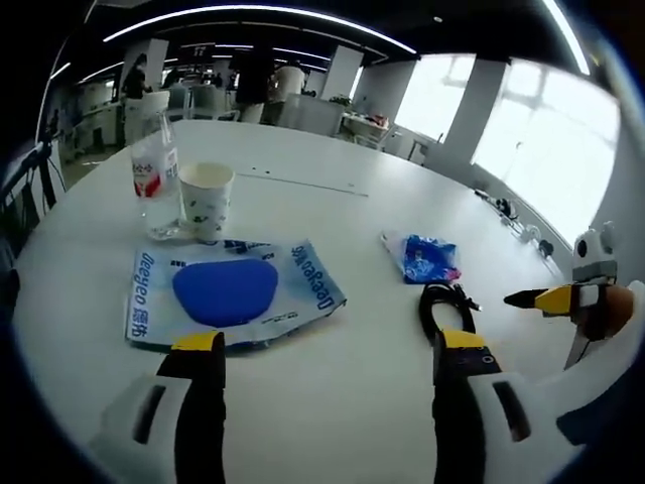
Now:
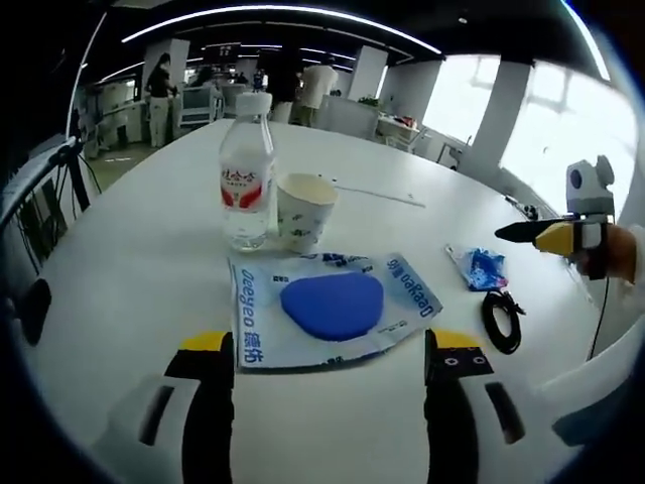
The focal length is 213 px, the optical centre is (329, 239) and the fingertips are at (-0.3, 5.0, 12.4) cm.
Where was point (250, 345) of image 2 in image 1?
[138, 321]
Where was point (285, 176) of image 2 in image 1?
[193, 167]
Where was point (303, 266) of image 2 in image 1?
[203, 252]
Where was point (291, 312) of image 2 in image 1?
[179, 294]
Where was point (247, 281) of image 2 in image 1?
[145, 263]
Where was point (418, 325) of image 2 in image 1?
[312, 317]
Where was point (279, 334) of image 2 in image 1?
[165, 314]
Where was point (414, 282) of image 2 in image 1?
[315, 270]
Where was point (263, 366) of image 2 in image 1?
[145, 341]
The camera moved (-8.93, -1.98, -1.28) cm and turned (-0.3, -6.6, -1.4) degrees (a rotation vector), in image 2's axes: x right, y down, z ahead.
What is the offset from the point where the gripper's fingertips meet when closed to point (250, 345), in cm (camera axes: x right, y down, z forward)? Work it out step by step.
Same point in image 1: (138, 321)
Lens distortion: too large to triangulate
Estimated depth ≈ 15.0 cm
Right of the camera ≈ -6.5 cm
Down from the camera ≈ 8.7 cm
From the fingertips = (right, down, depth) − fingertips = (-6.5, 8.7, 15.0) − (-0.3, 5.0, 12.4) = (-6.2, 3.7, 2.6) cm
If I closed now, would that point be between the fingertips? no
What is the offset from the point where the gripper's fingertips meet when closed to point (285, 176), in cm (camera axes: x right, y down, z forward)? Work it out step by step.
Same point in image 1: (193, 167)
Lens distortion: too large to triangulate
Estimated depth ≈ 24.4 cm
Right of the camera ≈ -5.2 cm
Down from the camera ≈ -7.5 cm
From the fingertips = (right, down, depth) − fingertips = (-5.2, -7.5, 24.4) − (-0.3, 5.0, 12.4) = (-4.9, -12.5, 12.0) cm
If I closed now, would that point be between the fingertips? no
